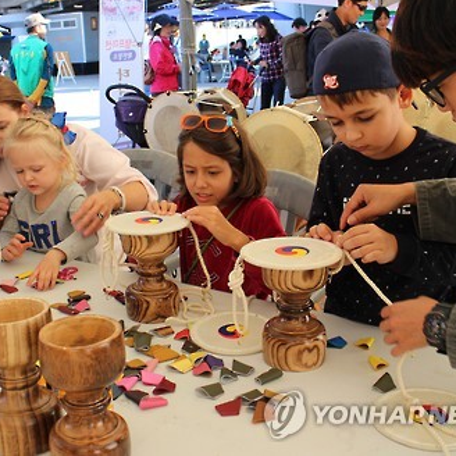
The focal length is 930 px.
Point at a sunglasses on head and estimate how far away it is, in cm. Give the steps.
Pixel: (209, 123)
Edge pixels: (181, 120), (234, 125)
Size in pixels = √((234 − 181)² + (125 − 120)²) = 53 px
Real size ≈ 11.4 cm
Distance from the camera = focal length × real size ÷ size in pixels = 930 × 11.4 ÷ 53 = 200.0 cm
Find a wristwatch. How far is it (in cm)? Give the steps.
Pixel: (437, 327)
Edge pixels: (438, 351), (440, 303)
Size in pixels = √((440 − 438)² + (351 − 303)²) = 48 px
Real size ≈ 6.6 cm
Distance from the camera = focal length × real size ÷ size in pixels = 930 × 6.6 ÷ 48 = 127.9 cm
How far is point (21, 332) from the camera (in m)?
1.240
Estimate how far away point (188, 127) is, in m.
2.012
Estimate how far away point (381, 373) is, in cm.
143.3
